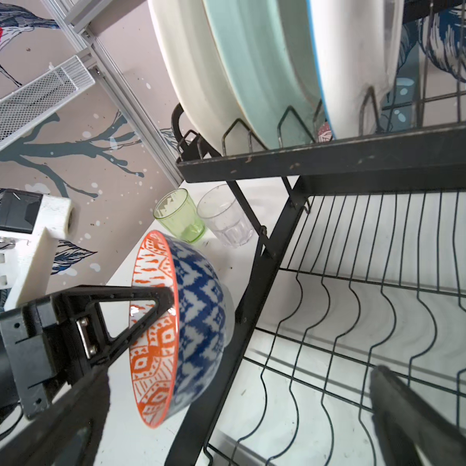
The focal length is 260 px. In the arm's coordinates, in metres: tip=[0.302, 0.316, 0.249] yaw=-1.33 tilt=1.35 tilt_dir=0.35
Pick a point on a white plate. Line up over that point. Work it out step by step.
White plate: pixel (356, 28)
Going straight down, the gripper lands: below the picture
Gap right in the picture ≈ 0.084 m
Gap up in the picture ≈ 0.098 m
Picture right, in the arm's axes = (cos(yaw), sin(yaw)) = (cos(-1.33), sin(-1.33)) = (0.238, -0.971)
Picture up, in the arm's axes = (-sin(yaw), cos(yaw)) = (0.971, 0.238)
Move = gap right × picture right + gap up × picture up = 0.084 × (0.238, -0.971) + 0.098 × (0.971, 0.238) = (0.115, -0.058) m
Goal = tip + move = (0.302, 0.316) + (0.115, -0.058) = (0.417, 0.258) m
Length of the move = √(0.115² + (-0.058)²) = 0.129 m
Lined up before the move (within 0.02 m)? 0.129 ≥ 0.02, so no
